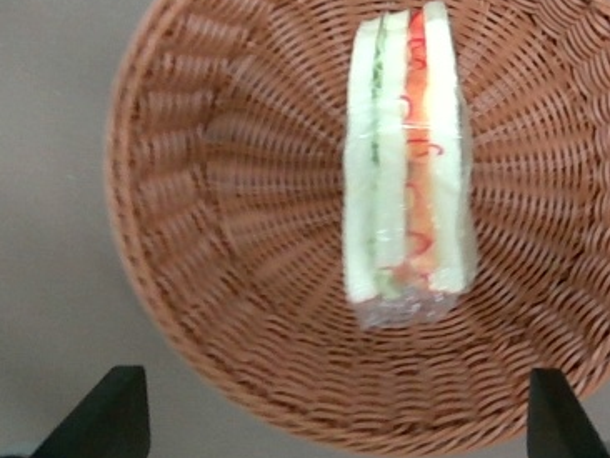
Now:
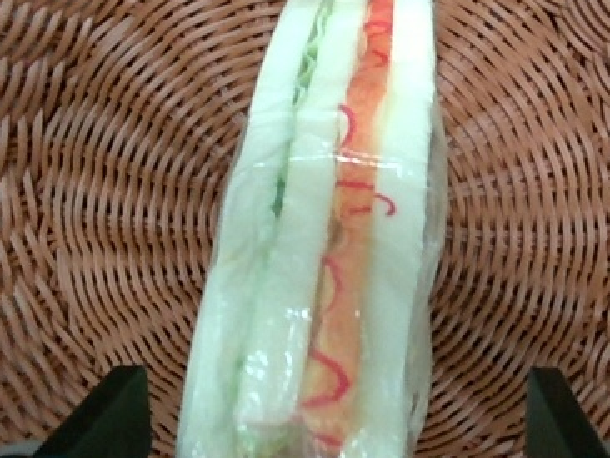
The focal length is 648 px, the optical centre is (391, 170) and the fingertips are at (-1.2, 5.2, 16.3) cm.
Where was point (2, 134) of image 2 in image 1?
[182, 142]
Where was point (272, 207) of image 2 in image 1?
[372, 159]
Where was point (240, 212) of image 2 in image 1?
[356, 164]
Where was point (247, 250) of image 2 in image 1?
[364, 183]
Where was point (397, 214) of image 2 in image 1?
[444, 153]
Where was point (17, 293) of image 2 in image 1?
[202, 245]
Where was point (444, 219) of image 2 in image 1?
[472, 154]
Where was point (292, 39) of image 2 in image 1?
[364, 58]
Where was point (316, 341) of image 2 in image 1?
[409, 224]
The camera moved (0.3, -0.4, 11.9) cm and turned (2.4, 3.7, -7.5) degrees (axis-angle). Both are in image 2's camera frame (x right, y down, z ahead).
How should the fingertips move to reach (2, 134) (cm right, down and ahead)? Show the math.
In image 1: (182, 142)
Lens distortion: small
Corrected for the turn = (182, 142) rotated by (-2.4, -3.7, 7.5) degrees = (139, 138)
Disparity in x = 139 − 2 = 137 px
Pixels from centre = 139 − 391 = -252 px
Depth = (focal length × move right − pixels from centre × move ahead) ÷ disparity = (648 × 0.3 − (-252) × 11.9) ÷ 137 = (194.4 − (-2998.8)) ÷ 137 = 3193.2 ÷ 137 = 23.3 cm
Right of the camera = (x − centre x) × depth ÷ focal length = (2 − 391) × 23.3 ÷ 648 = -14.0 cm
Down from the camera = (y − centre y) × depth ÷ focal length = (134 − 170) × 23.3 ÷ 648 = -1.3 cm
Offset = (right, down, depth) − fingertips = (-14.0, -1.3, 23.3) − (-1.2, 5.2, 16.3) = (-12.8, -6.5, 7.0) cm
Between the fingers? no
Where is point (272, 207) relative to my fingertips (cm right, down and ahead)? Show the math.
In image 1: (372, 159)
Lens distortion: small
Corrected for the turn = (372, 159) rotated by (-2.4, -3.7, 7.5) degrees = (330, 181)
Disparity in x = 330 − 272 = 58 px
Pixels from centre = 330 − 391 = -61 px
Depth = (focal length × move right − pixels from centre × move ahead) ÷ disparity = (648 × 0.3 − (-61) × 11.9) ÷ 58 = (194.4 − (-725.9)) ÷ 58 = 920.3 ÷ 58 = 15.9 cm
Right of the camera = (x − centre x) × depth ÷ focal length = (272 − 391) × 15.9 ÷ 648 = -2.9 cm
Down from the camera = (y − centre y) × depth ÷ focal length = (207 − 170) × 15.9 ÷ 648 = 0.9 cm
Offset = (right, down, depth) − fingertips = (-2.9, 0.9, 15.9) − (-1.2, 5.2, 16.3) = (-1.7, -4.3, -0.4) cm
Between the fingers? no
